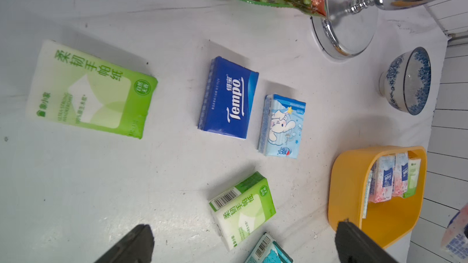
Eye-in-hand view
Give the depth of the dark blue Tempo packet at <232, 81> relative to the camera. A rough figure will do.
Maybe 20 cm.
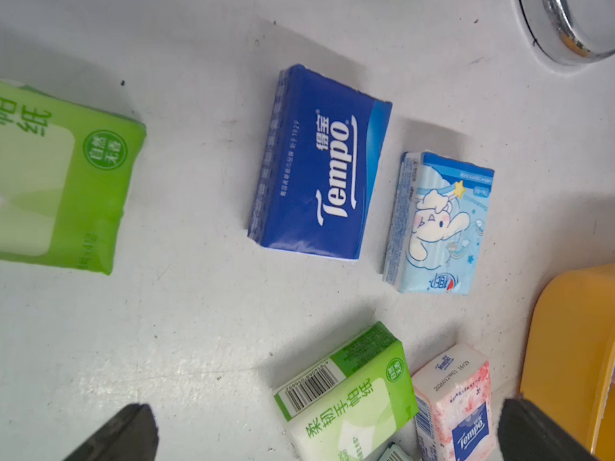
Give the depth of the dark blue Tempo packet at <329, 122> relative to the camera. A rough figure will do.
Maybe 16 cm.
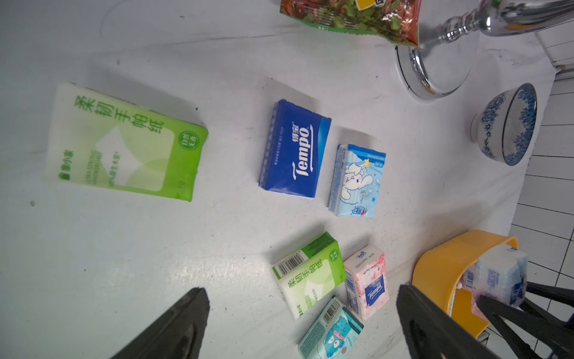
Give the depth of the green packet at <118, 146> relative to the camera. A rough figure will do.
Maybe 12 cm.
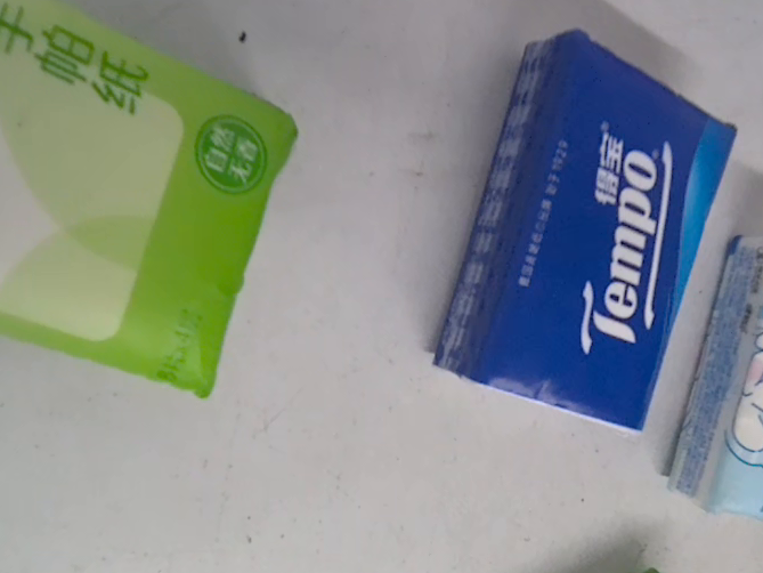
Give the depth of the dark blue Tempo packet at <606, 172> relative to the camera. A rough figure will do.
Maybe 17 cm.
